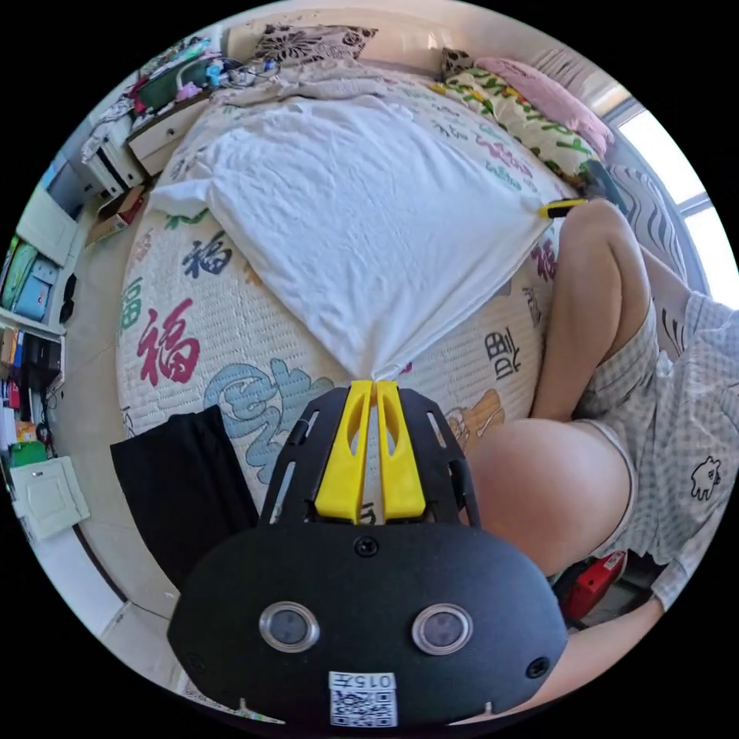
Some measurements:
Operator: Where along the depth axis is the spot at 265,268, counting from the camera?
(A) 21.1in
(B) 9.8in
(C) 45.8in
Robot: B
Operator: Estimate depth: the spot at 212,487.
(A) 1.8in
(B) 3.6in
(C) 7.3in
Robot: C
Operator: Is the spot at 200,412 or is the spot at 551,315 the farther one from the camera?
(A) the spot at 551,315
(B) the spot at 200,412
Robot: A
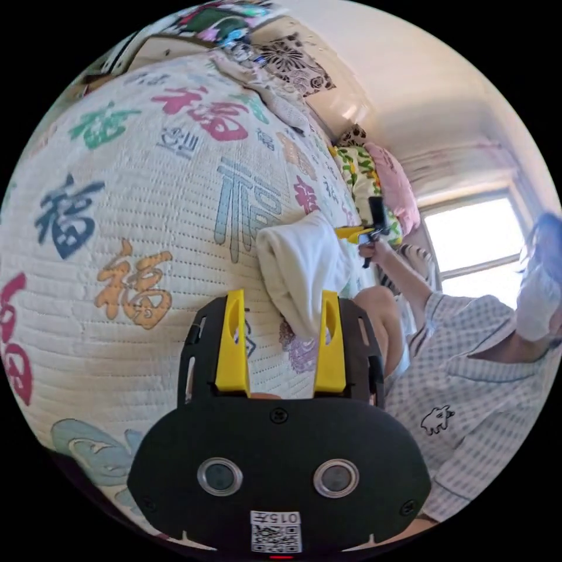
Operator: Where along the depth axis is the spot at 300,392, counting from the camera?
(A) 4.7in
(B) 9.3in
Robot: B
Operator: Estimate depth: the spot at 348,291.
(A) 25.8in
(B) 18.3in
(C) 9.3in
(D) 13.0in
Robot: B
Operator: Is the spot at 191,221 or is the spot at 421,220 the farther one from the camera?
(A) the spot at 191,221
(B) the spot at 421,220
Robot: B
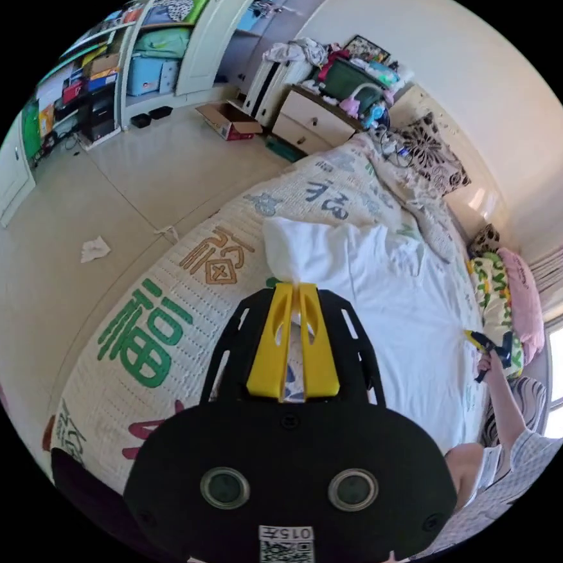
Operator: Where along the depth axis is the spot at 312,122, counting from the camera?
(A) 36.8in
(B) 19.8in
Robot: A
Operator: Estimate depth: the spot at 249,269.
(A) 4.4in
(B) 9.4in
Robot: B
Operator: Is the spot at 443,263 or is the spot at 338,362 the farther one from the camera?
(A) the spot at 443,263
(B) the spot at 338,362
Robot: A
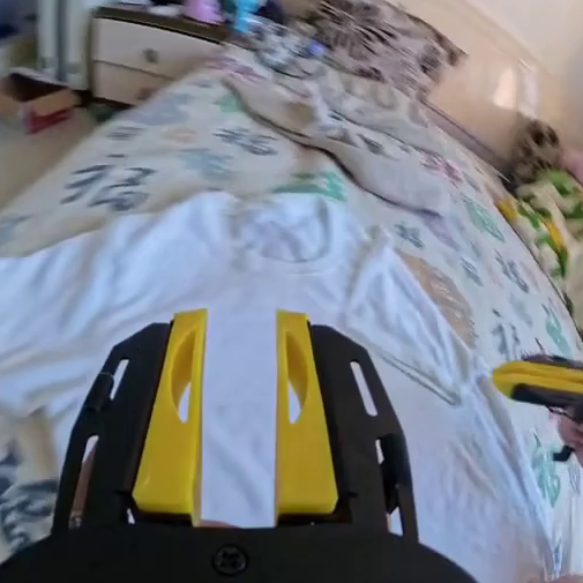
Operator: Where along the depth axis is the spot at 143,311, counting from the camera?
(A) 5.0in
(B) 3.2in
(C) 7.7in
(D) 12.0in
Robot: D
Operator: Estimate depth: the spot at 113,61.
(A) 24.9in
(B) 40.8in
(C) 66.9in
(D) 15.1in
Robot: B
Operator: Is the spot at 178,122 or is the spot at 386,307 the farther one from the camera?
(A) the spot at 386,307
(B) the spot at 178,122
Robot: B
